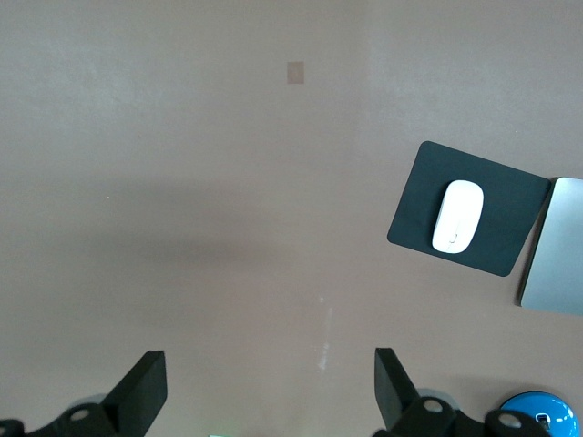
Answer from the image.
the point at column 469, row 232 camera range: 52.3 cm
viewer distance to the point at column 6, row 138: 54.0 cm
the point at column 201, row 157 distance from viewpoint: 53.5 cm
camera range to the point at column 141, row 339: 60.9 cm
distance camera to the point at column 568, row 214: 52.2 cm
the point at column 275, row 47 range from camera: 49.6 cm
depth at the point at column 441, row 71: 49.5 cm
